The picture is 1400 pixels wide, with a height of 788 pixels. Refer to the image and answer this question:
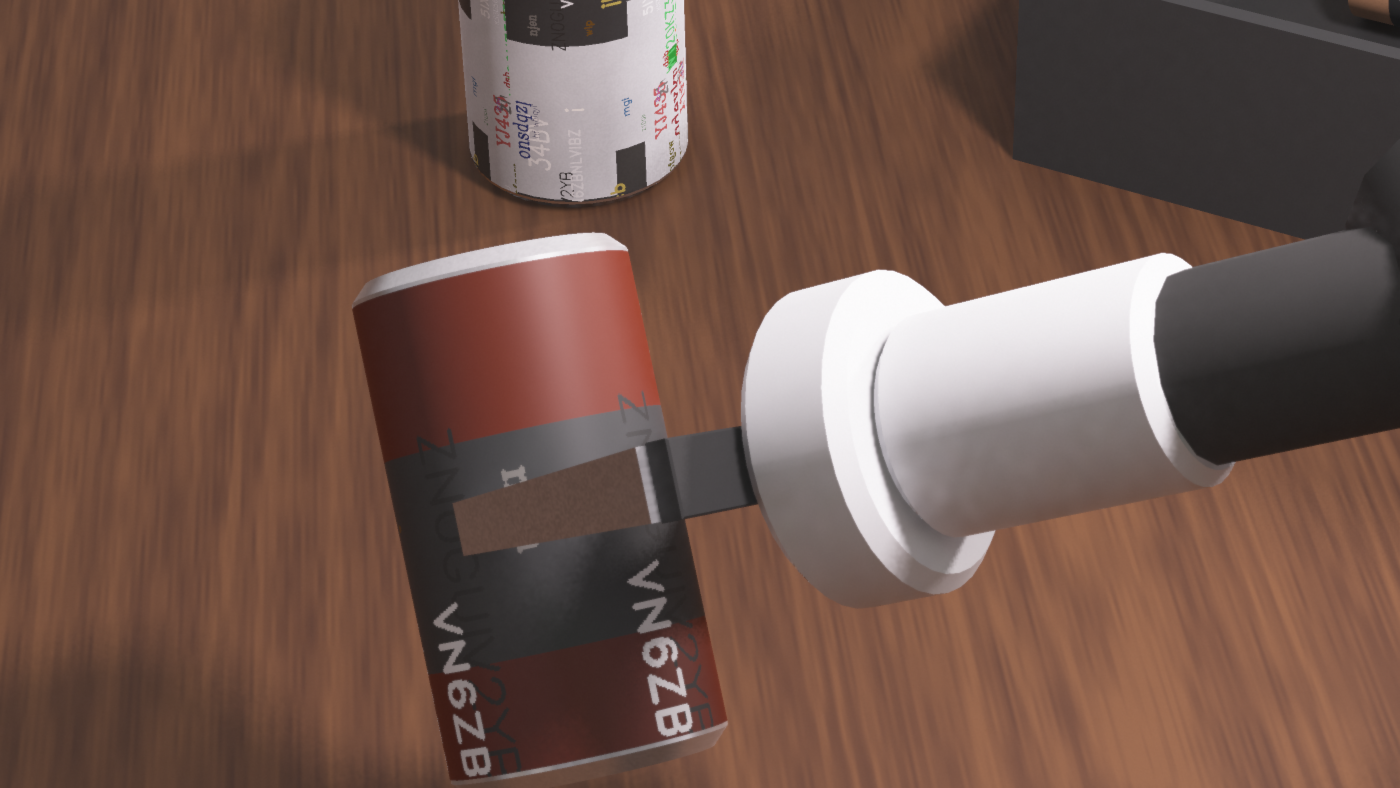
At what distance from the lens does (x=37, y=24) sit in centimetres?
119.8

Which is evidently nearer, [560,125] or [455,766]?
[455,766]

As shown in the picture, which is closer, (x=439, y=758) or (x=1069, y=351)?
(x=1069, y=351)

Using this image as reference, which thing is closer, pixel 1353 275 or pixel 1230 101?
pixel 1353 275

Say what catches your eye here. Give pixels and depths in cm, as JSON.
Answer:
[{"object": "can", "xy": [549, 614], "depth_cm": 73.8}]

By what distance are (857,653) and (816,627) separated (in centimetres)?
1.6

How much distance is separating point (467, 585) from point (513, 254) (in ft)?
0.247

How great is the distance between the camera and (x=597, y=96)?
41.95 inches

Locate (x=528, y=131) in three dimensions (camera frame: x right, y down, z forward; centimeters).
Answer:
(-5.6, -8.6, 107.6)

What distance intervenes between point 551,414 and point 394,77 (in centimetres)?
44.4

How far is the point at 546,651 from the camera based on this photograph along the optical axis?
2.420ft

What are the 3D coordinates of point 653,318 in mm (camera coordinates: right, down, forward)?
(-15, -24, 1045)

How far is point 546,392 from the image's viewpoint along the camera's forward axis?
741 mm

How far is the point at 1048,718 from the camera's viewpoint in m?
0.894

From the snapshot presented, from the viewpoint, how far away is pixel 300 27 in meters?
1.192

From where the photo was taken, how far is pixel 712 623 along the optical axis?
92.8 centimetres

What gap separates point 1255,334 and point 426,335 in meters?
0.196

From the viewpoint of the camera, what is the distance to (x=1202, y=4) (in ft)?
3.427
